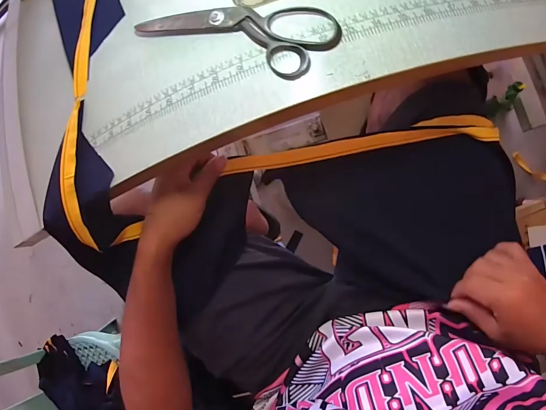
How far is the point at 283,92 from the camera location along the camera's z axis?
305 millimetres

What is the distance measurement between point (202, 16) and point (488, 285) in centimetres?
37.4

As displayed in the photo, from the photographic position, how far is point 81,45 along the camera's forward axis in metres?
0.357

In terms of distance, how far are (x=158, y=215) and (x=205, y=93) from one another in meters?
0.138

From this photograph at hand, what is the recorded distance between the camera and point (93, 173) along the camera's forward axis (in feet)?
1.150

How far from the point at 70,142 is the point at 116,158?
69 millimetres

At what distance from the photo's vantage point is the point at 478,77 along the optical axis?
0.398m

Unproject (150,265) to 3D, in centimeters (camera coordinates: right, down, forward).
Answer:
(-13.5, 6.2, 36.7)

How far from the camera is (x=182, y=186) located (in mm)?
383

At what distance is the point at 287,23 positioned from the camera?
0.990 ft

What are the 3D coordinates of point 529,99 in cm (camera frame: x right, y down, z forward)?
(64.6, -29.6, 72.2)

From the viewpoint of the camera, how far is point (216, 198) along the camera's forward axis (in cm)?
42.4

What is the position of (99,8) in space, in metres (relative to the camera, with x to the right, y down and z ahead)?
(-0.228, -0.240, 0.358)

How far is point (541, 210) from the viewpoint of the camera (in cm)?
50.3

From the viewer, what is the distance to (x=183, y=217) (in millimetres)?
386

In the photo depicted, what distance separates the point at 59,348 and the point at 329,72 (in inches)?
32.53
